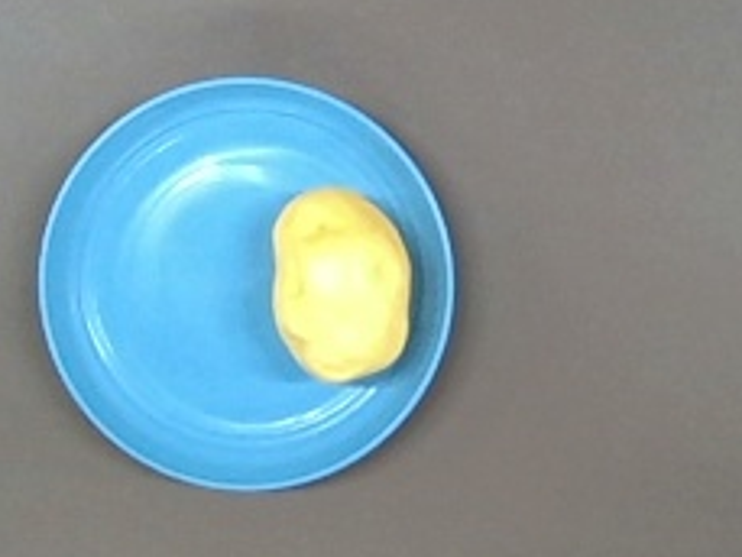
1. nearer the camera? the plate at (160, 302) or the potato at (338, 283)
potato
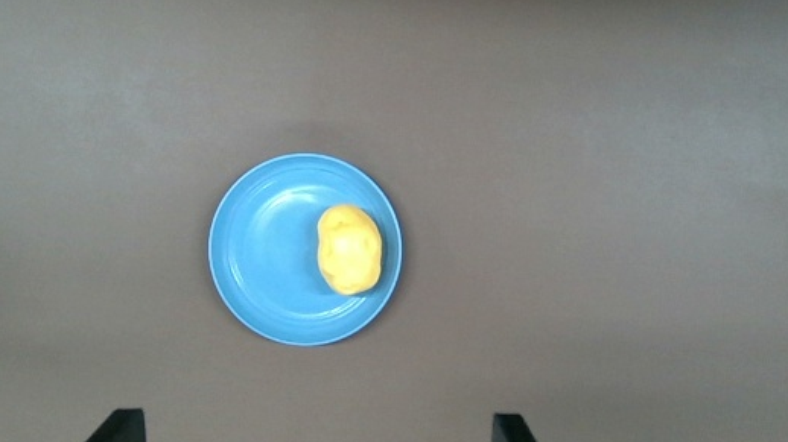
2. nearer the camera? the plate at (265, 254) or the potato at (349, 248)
potato
